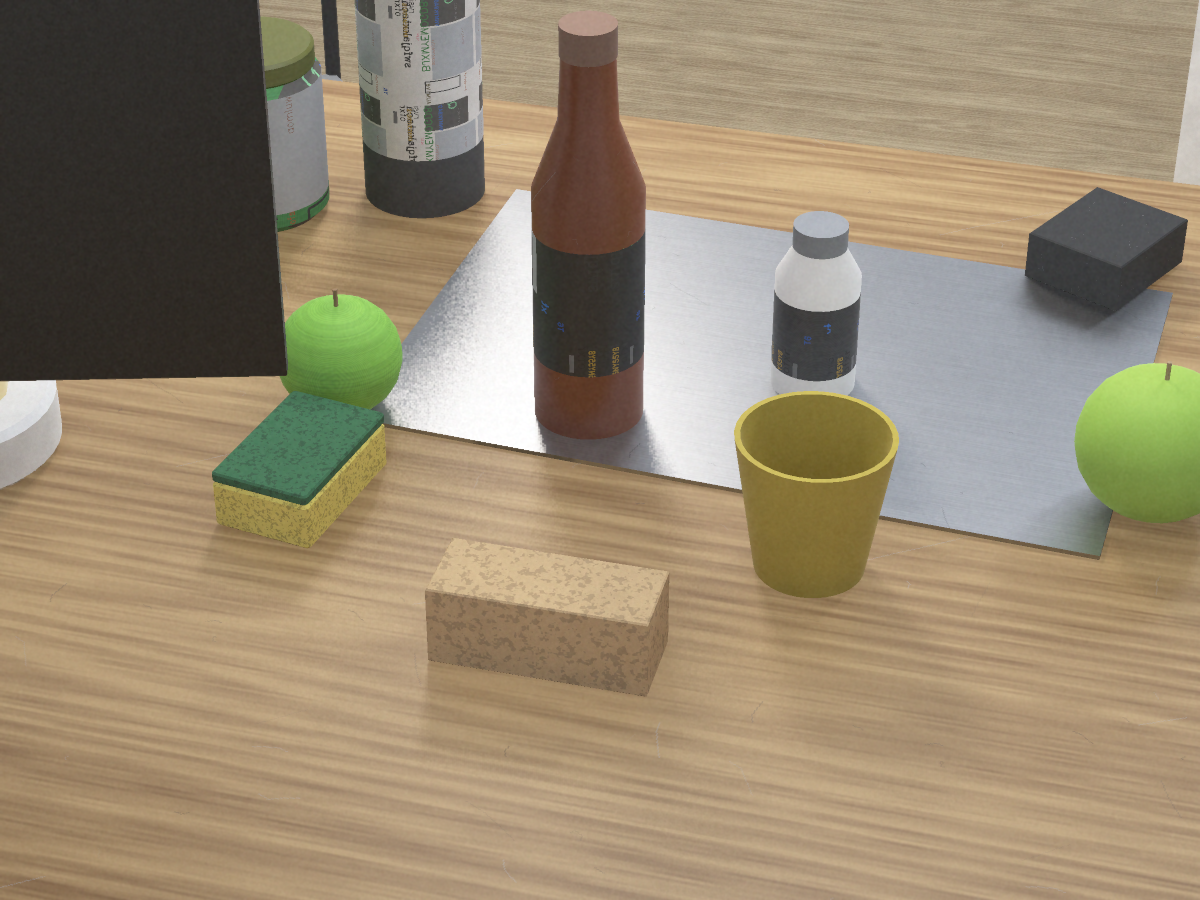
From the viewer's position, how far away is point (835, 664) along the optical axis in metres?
1.23

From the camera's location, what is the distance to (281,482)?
1297mm

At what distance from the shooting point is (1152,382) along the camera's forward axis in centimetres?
129.0

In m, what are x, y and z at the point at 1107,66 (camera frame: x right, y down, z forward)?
(0.722, -0.545, 3.636)

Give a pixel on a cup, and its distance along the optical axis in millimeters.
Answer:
(807, 514), 1234 millimeters

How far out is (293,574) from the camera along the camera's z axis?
50.73 inches

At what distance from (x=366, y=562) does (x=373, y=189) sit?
14.78 inches

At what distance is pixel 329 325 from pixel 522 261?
20.8cm

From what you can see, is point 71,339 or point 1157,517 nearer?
point 71,339

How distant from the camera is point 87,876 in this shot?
110.8cm

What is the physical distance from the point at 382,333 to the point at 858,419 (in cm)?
26.9

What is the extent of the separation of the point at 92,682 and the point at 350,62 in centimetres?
251.9

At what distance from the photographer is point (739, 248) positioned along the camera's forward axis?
155.8 cm

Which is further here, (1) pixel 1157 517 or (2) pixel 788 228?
(2) pixel 788 228

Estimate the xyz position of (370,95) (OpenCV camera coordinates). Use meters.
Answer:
(-0.140, -0.216, 1.561)

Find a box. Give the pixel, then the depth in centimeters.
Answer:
(548, 616), 119.6 centimeters

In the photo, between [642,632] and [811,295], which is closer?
[642,632]

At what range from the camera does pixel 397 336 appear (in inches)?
54.71

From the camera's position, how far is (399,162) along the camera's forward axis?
61.98 inches
